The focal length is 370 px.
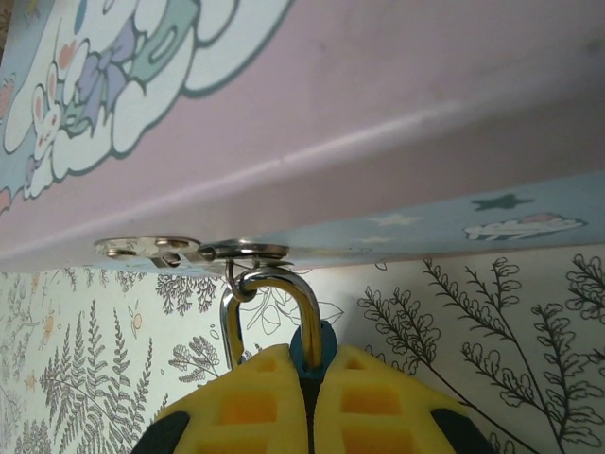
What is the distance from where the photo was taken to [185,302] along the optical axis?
15.9 centimetres

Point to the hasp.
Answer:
(189,249)

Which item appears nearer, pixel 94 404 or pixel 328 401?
pixel 328 401

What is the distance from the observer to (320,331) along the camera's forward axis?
0.09m

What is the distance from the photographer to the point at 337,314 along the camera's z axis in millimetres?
110

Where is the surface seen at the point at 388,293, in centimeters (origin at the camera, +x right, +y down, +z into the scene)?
(2.3, 1.8, 10.1)

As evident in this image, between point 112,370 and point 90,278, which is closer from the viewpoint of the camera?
point 112,370

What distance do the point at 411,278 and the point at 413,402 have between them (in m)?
0.04

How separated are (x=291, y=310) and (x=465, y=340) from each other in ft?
0.18

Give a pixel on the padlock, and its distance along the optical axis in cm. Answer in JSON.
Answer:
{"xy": [312, 349], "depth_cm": 8.4}

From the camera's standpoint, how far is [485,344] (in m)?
0.08

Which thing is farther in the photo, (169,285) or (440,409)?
(169,285)

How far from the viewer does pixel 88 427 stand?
19.5cm

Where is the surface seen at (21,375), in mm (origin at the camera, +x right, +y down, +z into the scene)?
(-215, 113, 276)

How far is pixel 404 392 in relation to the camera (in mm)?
69

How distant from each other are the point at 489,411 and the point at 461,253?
0.04 meters

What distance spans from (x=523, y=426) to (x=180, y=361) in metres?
0.13

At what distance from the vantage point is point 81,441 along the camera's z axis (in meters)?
0.20

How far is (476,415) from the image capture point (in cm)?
8.2
